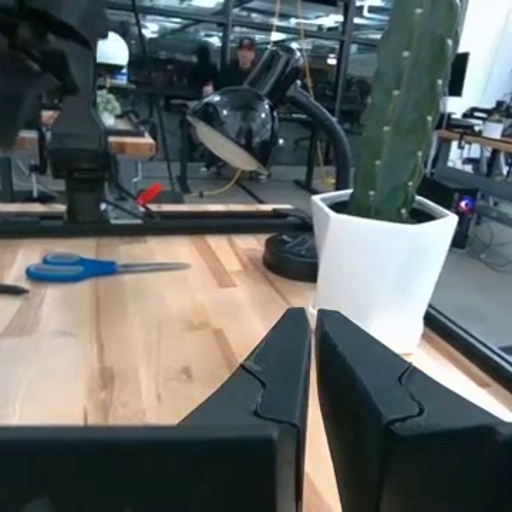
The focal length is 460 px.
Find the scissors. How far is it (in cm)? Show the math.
Position in the image: (66, 268)
Edges: (27, 267), (187, 267)
Span in the image = 187 - 27 = 160 px
True span: about 19.0 cm
Depth = focal length * true span / span in the image = 460 * 19.0 / 160 = 54.6 cm
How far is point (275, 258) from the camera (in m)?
0.626
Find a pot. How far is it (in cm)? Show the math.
Position in the image: (381, 256)
Edges: (318, 246), (436, 283)
Span in the image = sqrt((436 - 318)^2 + (283 - 246)^2) = 124 px
True span: about 11.8 cm
Depth = focal length * true span / span in the image = 460 * 11.8 / 124 = 43.8 cm
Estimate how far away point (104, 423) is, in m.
0.334
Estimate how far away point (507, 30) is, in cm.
397.3
